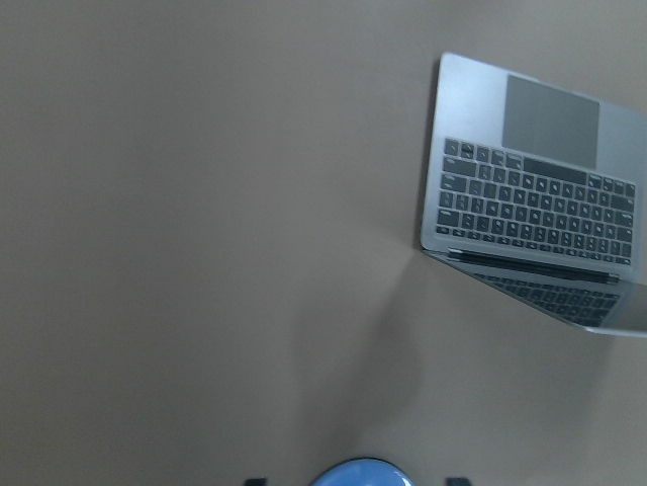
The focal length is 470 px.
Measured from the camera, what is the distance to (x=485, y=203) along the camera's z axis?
504 millimetres

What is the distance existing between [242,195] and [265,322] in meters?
0.118

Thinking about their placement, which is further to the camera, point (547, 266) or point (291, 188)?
point (547, 266)

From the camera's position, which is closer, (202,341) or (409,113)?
(202,341)

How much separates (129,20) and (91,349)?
11.01 inches

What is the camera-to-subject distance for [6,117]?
1.210 feet

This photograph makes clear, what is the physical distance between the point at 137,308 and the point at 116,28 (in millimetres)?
238

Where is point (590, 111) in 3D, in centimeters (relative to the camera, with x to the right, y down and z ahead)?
(31.8, -15.9, 55.8)

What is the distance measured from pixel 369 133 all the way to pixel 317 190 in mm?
82

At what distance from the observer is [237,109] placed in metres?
0.431

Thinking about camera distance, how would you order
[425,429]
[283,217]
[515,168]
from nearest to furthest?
[283,217] < [425,429] < [515,168]

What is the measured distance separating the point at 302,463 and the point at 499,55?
0.479 metres

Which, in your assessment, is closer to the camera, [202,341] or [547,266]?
[202,341]

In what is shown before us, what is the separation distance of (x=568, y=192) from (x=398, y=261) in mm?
228

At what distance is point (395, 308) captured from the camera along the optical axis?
474 millimetres

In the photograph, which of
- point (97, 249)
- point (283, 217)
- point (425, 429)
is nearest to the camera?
point (97, 249)

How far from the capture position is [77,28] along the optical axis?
0.389 metres

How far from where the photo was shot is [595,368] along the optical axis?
0.556 meters

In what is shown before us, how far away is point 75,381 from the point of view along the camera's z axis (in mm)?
378

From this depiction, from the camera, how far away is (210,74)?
42.5 centimetres

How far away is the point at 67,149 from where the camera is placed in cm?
38.3

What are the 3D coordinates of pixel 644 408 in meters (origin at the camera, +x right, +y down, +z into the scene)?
(0.397, 0.201, 0.578)

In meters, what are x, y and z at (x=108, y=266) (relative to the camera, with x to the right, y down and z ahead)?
(-0.179, 0.017, 0.390)
